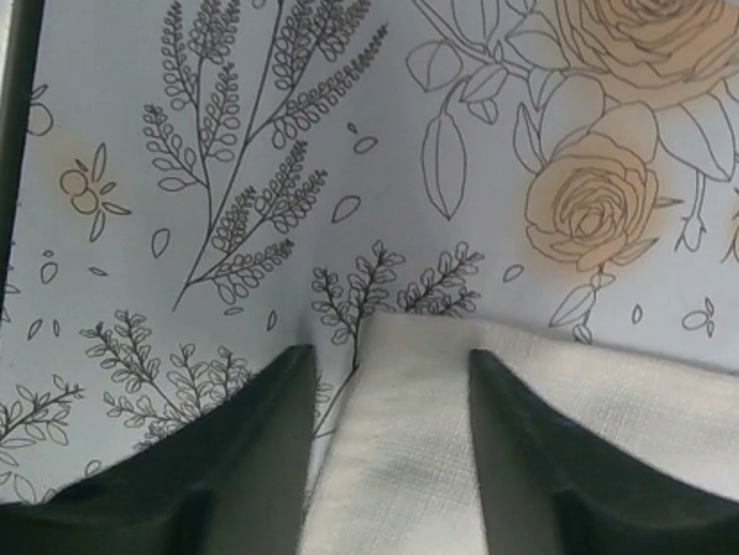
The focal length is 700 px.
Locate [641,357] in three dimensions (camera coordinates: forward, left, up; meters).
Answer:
(0.153, -0.060, -0.018)

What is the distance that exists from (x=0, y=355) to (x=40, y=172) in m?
0.043

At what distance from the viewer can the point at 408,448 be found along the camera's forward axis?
16.2cm

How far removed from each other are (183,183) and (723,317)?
0.116 metres

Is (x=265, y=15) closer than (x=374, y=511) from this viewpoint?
Yes

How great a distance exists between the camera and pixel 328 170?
0.133 meters

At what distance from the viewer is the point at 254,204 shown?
13.6 cm

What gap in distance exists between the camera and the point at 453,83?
0.127m

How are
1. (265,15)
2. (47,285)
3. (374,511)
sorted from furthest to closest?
(374,511), (47,285), (265,15)

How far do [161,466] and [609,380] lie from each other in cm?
10.5

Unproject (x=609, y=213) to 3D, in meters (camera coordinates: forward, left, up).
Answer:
(0.138, -0.048, 0.013)

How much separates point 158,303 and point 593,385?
9.6 centimetres

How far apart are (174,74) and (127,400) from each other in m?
0.072

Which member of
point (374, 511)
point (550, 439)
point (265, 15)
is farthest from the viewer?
point (374, 511)

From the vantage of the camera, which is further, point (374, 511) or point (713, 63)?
point (374, 511)

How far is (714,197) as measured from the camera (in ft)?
0.450

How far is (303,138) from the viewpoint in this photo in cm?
13.0

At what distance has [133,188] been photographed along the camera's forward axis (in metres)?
0.134

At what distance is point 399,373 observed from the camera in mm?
151

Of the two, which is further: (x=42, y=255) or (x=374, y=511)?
(x=374, y=511)

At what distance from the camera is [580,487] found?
0.075m

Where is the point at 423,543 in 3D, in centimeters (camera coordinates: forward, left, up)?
(17.5, -1.4, -6.7)

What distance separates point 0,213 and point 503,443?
10.6cm
